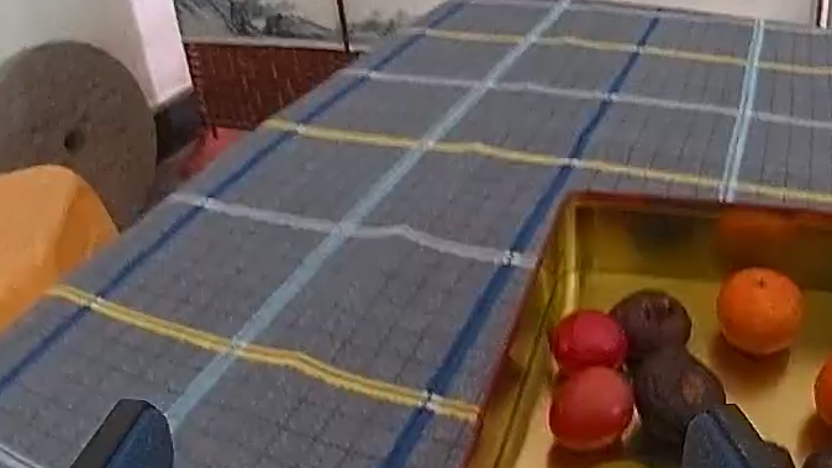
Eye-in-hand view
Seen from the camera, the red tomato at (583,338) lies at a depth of 12.0 in.
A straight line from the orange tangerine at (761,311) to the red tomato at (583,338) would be 3.2 in long.
